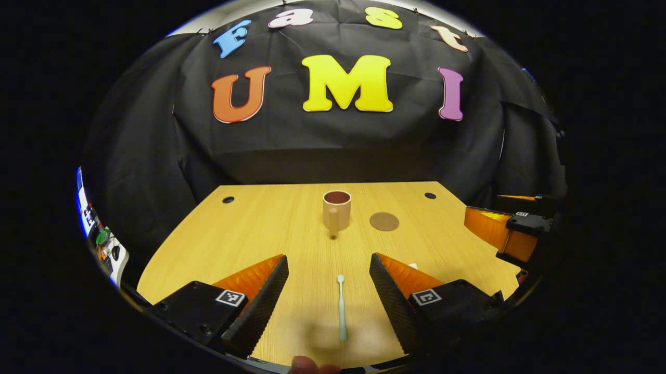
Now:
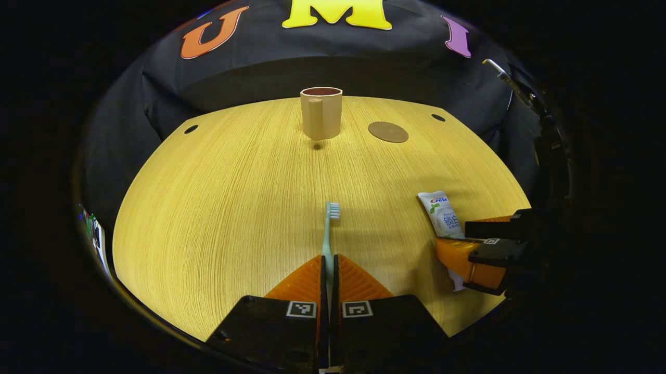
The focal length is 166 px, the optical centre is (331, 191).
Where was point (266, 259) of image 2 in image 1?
[302, 306]
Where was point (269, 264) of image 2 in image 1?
[304, 308]
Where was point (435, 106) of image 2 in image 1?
[430, 181]
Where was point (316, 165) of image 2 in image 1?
[333, 251]
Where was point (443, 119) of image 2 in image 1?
[434, 196]
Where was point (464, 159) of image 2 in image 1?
[444, 234]
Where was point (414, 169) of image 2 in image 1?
[399, 251]
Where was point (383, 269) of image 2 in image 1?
[372, 312]
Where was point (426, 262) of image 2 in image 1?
hidden
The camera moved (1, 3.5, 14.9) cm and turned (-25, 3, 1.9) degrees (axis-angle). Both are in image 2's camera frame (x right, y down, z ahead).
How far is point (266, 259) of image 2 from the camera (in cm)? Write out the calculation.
In image 1: (302, 306)
Lens distortion: too large to triangulate
Depth by eye ≈ 15.7 cm
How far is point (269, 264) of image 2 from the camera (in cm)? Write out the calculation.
In image 1: (304, 308)
Lens distortion: too large to triangulate
Depth by eye ≈ 15.4 cm
